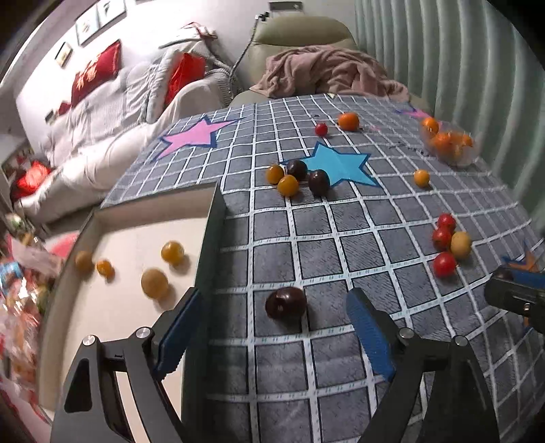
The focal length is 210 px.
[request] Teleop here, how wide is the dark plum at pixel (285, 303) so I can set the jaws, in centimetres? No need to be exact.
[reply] Close to 3 centimetres.
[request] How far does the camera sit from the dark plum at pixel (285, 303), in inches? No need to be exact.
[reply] Depth: 5 inches.
